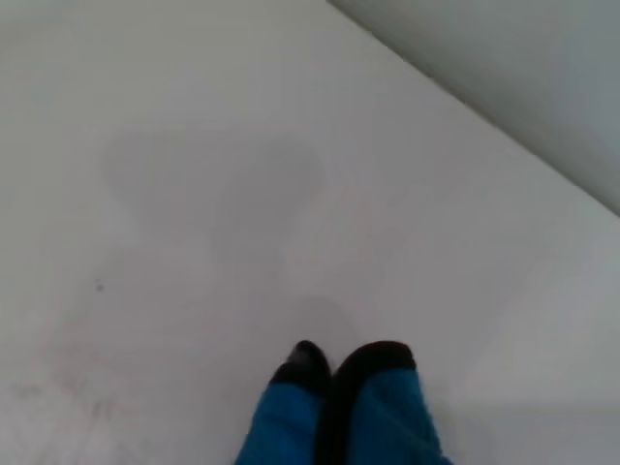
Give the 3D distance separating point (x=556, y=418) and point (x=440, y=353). Around 6.0 cm
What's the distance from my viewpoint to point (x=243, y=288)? Around 27.7 cm
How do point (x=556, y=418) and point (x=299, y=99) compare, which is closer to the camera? Point (x=556, y=418)
